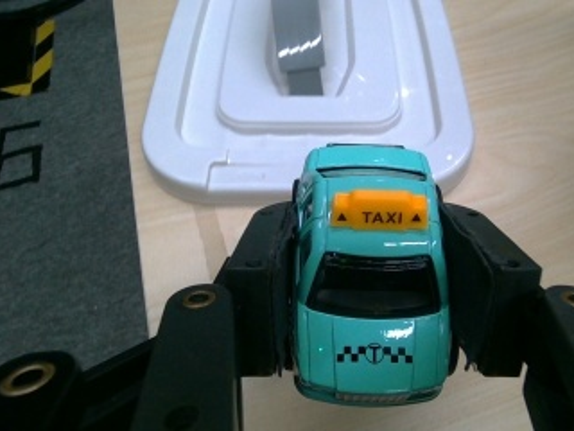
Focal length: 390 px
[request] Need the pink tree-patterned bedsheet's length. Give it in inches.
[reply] I can't see the pink tree-patterned bedsheet here.
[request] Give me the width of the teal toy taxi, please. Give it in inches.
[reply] The teal toy taxi has a width of 1.4 in.
